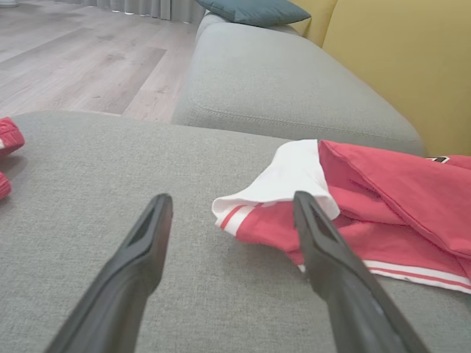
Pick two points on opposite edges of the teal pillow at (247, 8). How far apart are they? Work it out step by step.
Physical size: about 55.3 cm
Edges: (203, 7), (303, 10)
Size in the image = sqrt((303 - 203)^2 + (10 - 7)^2) = 100 px
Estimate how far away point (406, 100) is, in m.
0.825
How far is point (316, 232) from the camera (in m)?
0.082
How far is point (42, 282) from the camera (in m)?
0.203
